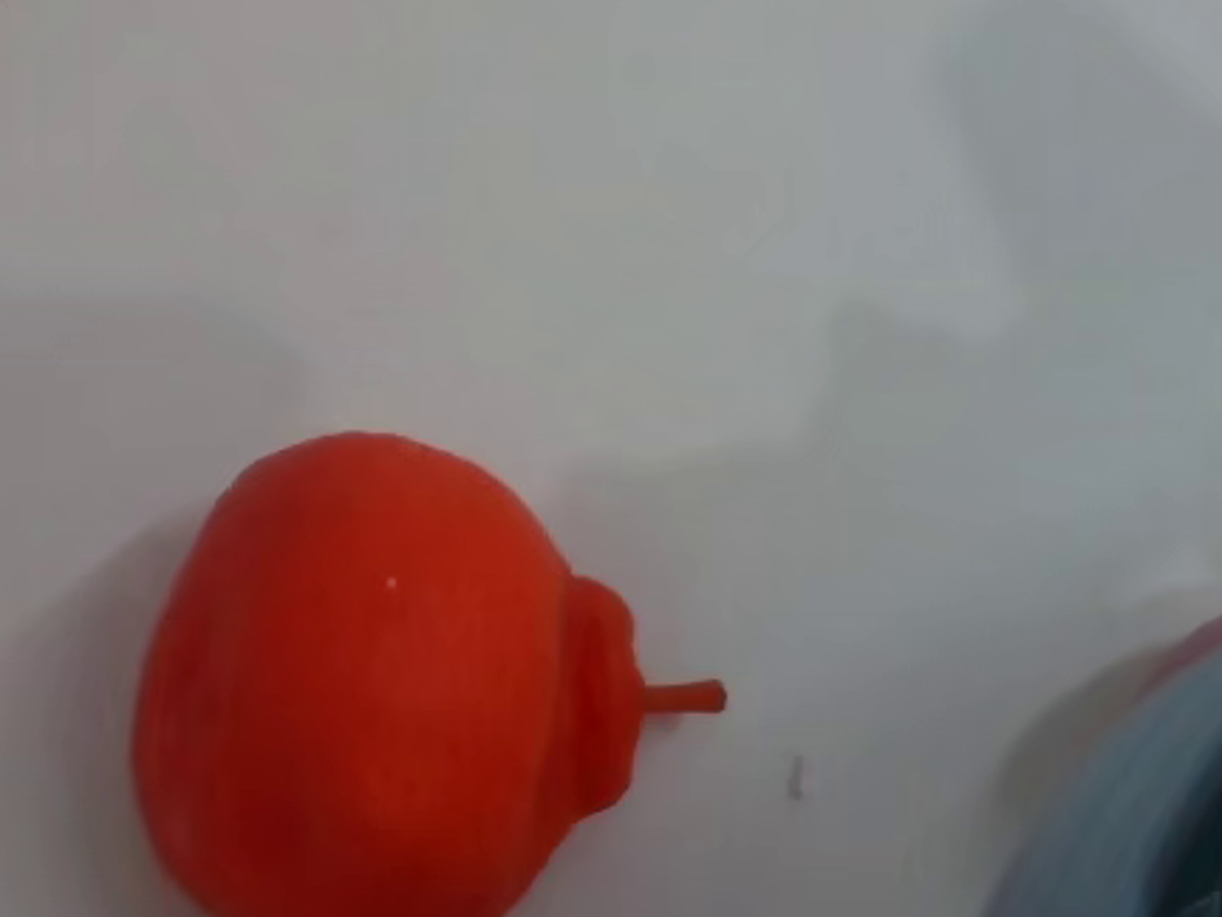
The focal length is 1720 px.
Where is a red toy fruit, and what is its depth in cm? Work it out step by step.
Pixel: (377, 697)
Opposite edges: (194, 898), (542, 525)
Span in pixels = sqrt((542 - 194)**2 + (898 - 525)**2) = 510 px
Real span ~ 7.9 cm
Depth = focal length * real span / span in pixels = 1720 * 7.9 / 510 = 26.6 cm
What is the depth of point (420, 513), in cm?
26.5
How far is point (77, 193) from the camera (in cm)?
34.0
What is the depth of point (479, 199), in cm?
35.3
